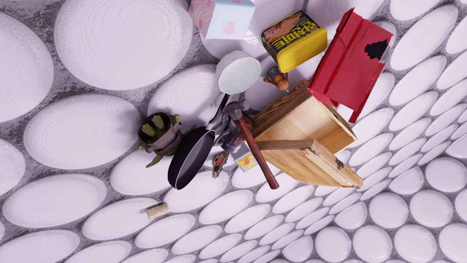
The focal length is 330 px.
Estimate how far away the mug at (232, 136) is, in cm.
103.0
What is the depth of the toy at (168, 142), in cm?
89.8
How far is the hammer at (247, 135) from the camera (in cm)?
95.8
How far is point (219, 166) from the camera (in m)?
1.131
